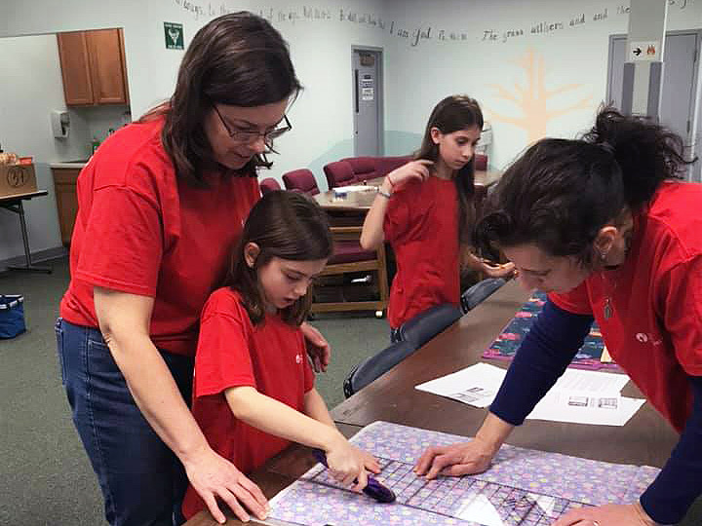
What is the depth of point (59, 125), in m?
6.594
